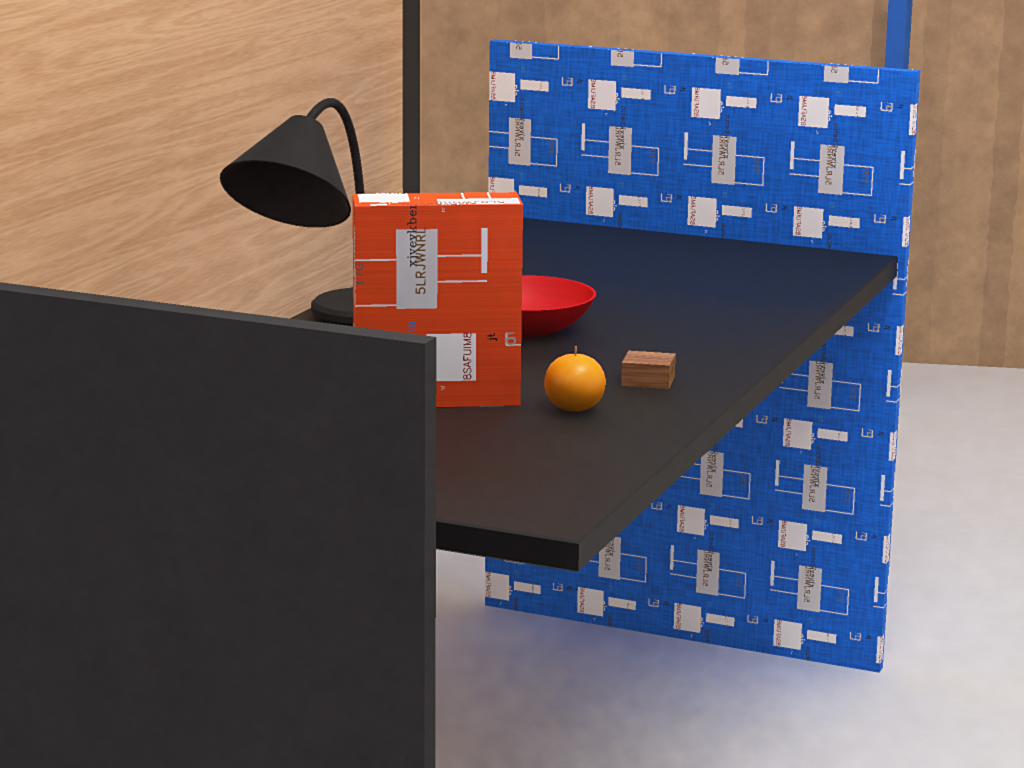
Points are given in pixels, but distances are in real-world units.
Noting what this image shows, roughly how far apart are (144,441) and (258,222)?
124.7 centimetres

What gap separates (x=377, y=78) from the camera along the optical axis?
10.758ft

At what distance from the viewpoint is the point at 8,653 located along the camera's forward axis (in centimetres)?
189.2

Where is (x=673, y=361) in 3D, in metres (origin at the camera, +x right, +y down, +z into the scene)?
(0.177, -0.025, 2.535)

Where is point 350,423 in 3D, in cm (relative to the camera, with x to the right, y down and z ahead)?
(-12.0, 2.9, 170.7)

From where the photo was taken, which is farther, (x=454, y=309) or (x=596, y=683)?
(x=596, y=683)

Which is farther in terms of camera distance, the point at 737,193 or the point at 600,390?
the point at 737,193

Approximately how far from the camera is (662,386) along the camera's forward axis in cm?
251.2

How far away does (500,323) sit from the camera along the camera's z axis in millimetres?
2417

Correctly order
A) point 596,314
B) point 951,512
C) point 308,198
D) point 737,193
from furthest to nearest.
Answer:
point 951,512
point 737,193
point 596,314
point 308,198

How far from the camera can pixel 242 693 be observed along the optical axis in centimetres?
181.1

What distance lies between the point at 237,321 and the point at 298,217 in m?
0.893

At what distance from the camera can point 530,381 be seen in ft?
8.311

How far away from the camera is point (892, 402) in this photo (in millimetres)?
3175

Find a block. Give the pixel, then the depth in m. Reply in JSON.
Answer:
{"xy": [648, 369], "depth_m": 2.510}

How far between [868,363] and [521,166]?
56.8 cm

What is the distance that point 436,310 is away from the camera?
2405 millimetres

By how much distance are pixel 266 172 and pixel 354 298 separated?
0.817 ft
